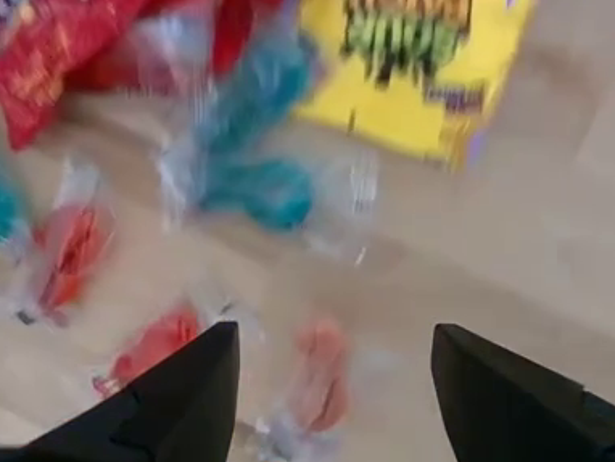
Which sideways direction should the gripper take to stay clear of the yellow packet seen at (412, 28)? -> left
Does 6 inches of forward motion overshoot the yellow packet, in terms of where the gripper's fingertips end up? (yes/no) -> Yes
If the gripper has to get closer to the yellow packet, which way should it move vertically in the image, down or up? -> up
